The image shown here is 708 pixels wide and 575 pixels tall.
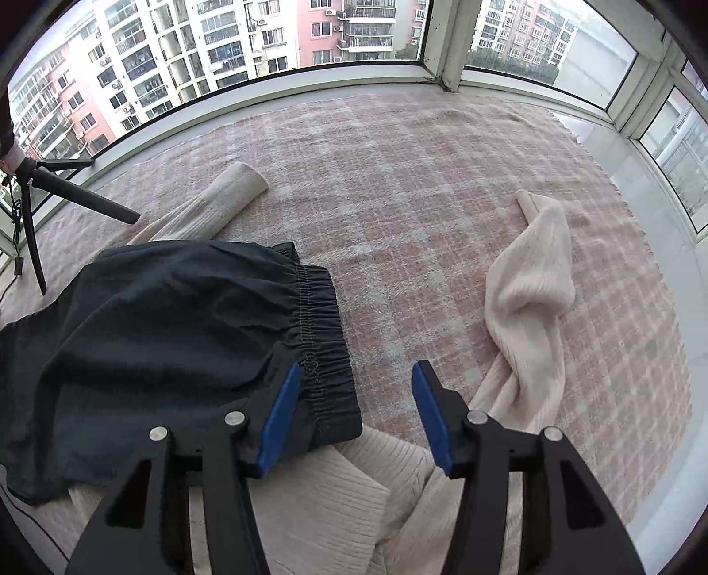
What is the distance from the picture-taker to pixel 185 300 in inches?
6.06

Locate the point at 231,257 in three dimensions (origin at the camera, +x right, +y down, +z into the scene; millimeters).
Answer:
(-85, -27, 173)

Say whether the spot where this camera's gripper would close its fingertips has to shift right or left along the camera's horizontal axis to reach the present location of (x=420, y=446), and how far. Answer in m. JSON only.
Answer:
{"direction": "right", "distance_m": 0.041}

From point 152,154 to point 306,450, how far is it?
0.40 meters

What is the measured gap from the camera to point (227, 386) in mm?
145

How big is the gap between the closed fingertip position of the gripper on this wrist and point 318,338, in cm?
4.1

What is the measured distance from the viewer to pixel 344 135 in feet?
0.86

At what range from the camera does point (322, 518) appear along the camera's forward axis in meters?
0.12

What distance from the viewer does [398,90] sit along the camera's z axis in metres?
0.31

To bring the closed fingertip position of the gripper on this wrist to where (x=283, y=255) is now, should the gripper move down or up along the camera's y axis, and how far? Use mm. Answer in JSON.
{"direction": "up", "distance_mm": 65}

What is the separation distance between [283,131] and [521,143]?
316mm

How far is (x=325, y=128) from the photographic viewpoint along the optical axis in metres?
0.27

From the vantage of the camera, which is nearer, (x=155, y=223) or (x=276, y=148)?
(x=155, y=223)

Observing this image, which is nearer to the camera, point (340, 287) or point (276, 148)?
point (340, 287)

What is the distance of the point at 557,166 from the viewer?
27.3 cm

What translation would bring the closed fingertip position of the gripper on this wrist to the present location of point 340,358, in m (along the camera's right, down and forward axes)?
(-0.010, 0.000, 0.029)

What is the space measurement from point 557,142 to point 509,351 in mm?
391

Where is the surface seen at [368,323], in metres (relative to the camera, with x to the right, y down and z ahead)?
(0.009, 0.019, 0.191)

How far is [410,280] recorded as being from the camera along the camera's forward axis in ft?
0.67

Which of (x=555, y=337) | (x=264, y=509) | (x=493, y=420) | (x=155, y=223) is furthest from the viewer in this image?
(x=155, y=223)

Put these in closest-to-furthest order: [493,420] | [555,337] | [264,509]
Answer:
1. [493,420]
2. [264,509]
3. [555,337]

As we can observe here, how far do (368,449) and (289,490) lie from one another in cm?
5.6

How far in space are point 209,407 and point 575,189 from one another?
0.46m

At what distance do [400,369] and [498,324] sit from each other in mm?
79

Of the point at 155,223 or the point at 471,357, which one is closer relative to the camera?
the point at 471,357

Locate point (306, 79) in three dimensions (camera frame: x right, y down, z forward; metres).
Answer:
(-0.069, -0.306, 0.290)

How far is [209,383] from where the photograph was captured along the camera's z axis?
0.14 m
